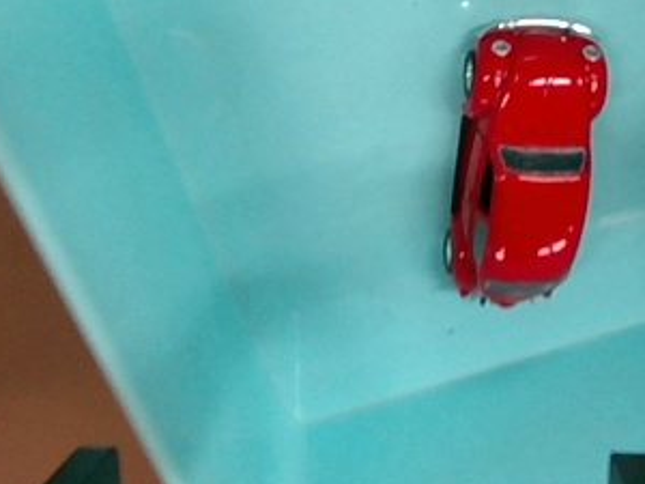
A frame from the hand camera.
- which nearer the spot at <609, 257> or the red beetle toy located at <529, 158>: The red beetle toy located at <529, 158>.
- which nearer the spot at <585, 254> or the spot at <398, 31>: The spot at <398, 31>.
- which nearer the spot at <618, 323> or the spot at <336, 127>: The spot at <336, 127>.
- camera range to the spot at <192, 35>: 27.3 centimetres.
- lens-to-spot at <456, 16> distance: 27.4 centimetres.
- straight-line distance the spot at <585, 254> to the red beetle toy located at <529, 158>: 7.5 centimetres.
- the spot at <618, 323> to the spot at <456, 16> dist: 15.2 centimetres.
